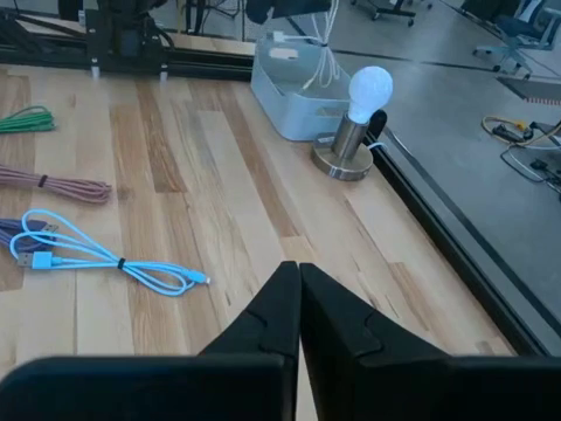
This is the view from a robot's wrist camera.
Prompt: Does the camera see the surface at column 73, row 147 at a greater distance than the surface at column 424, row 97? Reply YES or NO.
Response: NO

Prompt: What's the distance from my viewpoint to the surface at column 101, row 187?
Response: ~0.42 meters

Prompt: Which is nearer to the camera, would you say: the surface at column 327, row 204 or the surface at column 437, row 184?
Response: the surface at column 327, row 204

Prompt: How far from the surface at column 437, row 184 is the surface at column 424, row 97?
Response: ~1.29 meters

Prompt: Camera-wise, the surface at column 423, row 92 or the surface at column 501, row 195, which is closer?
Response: the surface at column 501, row 195

